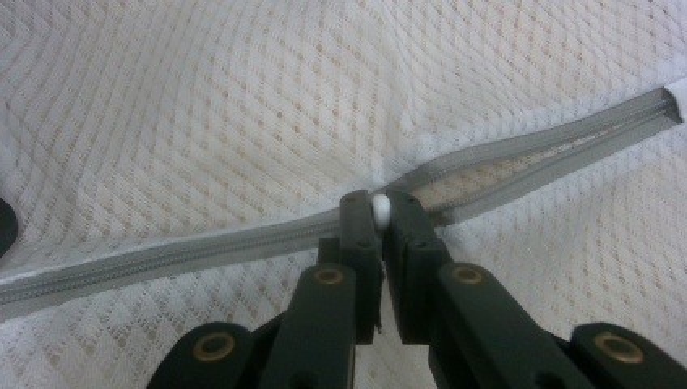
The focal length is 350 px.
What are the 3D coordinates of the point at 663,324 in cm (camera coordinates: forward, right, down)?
(13.2, 12.0, 4.9)

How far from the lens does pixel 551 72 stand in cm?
15.0

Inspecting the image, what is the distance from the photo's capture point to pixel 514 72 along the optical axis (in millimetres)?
150

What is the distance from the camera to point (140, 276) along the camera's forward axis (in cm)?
12.8

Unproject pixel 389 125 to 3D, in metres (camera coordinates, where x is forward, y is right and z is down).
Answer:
(0.142, 0.019, -0.028)

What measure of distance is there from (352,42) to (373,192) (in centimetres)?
6.6

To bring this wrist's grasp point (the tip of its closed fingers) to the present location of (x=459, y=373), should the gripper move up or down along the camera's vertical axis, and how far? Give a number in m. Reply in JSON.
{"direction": "down", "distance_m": 0.025}

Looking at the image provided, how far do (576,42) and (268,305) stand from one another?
166 mm

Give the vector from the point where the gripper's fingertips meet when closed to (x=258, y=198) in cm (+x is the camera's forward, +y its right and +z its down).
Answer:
(2.5, -4.2, -0.5)

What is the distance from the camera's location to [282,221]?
125 millimetres

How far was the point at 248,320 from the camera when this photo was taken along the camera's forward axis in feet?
0.359

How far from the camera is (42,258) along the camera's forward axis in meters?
0.127

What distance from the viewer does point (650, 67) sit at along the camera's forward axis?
0.496ft

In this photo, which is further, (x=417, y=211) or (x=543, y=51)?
(x=543, y=51)

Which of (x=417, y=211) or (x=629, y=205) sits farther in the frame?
(x=629, y=205)

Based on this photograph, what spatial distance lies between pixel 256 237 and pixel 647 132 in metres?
0.164

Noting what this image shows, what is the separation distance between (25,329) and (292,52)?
0.465ft

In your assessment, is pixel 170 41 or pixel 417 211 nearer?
pixel 417 211

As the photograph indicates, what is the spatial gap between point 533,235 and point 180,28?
0.169 m

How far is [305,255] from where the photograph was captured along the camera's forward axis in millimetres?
117

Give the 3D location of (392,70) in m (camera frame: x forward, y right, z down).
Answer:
(0.146, 0.021, -0.051)

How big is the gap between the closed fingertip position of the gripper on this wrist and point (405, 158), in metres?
0.031

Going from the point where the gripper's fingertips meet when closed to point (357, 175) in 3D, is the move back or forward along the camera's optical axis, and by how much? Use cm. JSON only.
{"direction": "forward", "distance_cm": 2.7}

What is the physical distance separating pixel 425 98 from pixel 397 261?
3.55 inches

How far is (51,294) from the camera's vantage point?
0.410 ft
